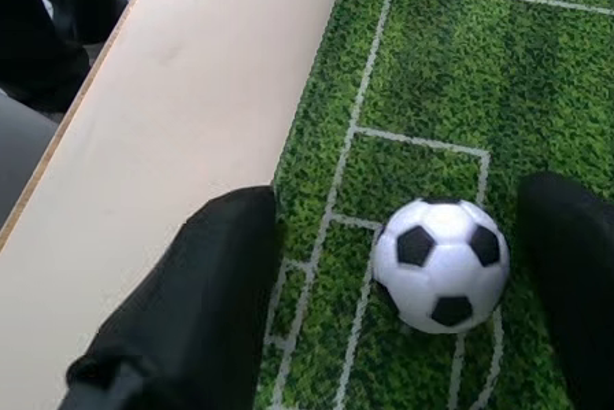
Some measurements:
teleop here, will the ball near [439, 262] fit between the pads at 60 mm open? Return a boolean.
true

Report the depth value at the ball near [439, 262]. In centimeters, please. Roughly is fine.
roughly 9 cm

